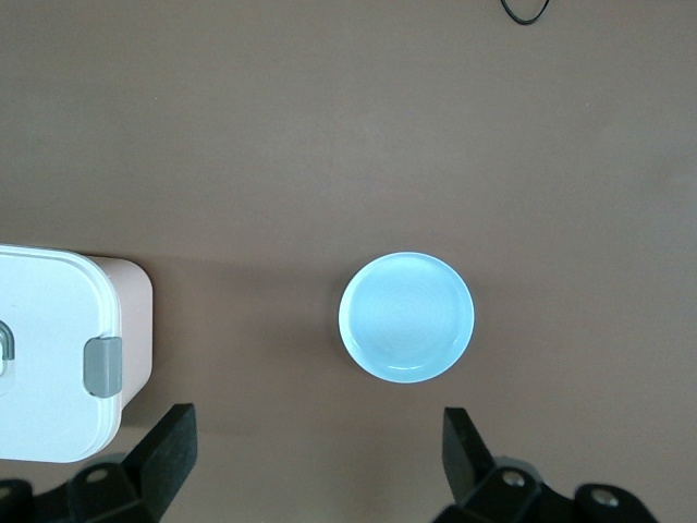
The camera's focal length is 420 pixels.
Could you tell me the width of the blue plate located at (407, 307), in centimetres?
18.2 centimetres.
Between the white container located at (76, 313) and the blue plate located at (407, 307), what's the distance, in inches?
15.6 inches.
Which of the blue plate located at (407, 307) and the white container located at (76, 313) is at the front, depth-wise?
The white container.
